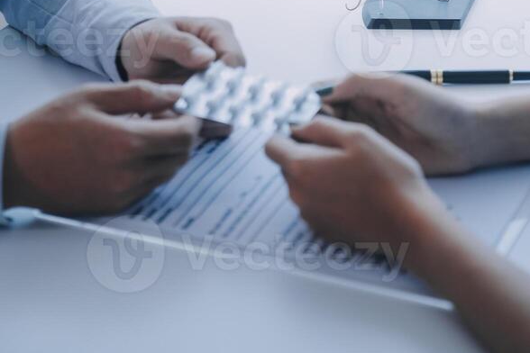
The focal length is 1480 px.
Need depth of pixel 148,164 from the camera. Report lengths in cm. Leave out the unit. 73.2
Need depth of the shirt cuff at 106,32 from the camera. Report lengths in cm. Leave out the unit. 86.0
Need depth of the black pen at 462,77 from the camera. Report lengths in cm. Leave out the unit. 83.3
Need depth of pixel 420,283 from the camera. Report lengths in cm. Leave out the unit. 69.1
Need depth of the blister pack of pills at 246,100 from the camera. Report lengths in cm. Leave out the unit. 76.3
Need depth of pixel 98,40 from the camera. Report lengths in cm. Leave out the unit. 85.9
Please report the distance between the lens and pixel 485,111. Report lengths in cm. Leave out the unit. 77.8
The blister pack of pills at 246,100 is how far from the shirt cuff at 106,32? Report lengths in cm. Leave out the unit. 13.3
